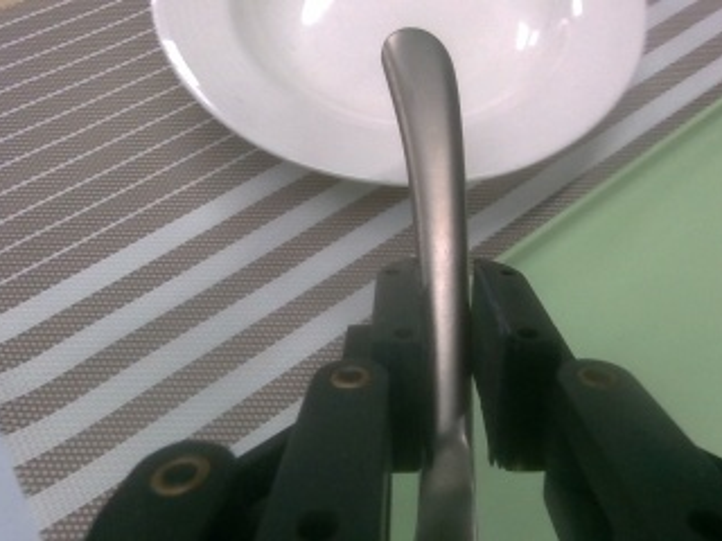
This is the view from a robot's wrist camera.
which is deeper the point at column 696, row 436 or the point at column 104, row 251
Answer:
point at column 104, row 251
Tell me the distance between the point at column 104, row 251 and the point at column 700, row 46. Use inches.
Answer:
11.6
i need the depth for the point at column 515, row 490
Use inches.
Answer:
6.3
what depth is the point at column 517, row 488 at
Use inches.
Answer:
6.3
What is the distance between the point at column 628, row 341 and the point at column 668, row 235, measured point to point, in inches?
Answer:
2.0
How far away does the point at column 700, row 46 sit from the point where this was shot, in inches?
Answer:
9.3
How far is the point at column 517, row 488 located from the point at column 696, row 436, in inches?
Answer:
2.7
